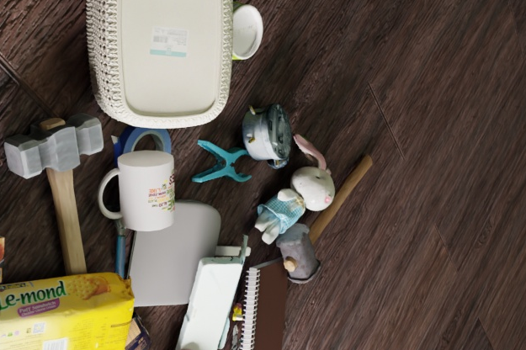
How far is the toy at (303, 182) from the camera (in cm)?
130.4
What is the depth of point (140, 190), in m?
1.00
